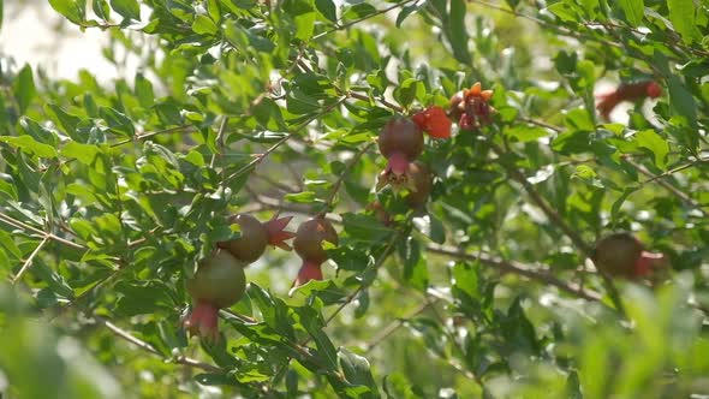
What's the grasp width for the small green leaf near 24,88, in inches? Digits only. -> 0.8
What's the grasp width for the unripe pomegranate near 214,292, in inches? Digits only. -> 1.4
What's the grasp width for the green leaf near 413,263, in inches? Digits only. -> 0.6
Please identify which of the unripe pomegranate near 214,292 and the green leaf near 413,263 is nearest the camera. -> unripe pomegranate
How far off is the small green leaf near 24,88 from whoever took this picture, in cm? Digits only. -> 107.7
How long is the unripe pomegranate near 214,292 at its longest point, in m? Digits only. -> 0.057
